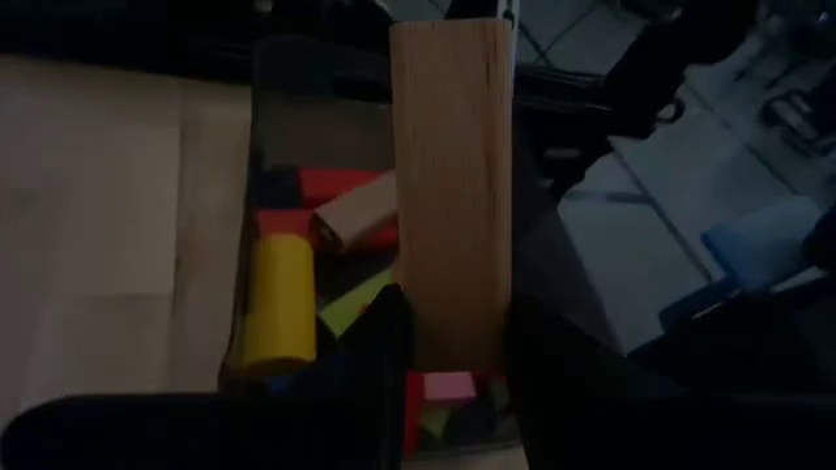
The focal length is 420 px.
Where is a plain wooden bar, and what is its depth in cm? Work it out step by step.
Location: (451, 54)
Endpoints: (397, 195), (510, 195)
Apparent size = 510 - 397 = 113 px
True size ≈ 2.6 cm
Depth = focal length * true size / apparent size = 420 * 2.6 / 113 = 9.7 cm
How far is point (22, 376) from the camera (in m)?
0.158
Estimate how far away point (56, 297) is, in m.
0.179
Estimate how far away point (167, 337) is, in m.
0.185
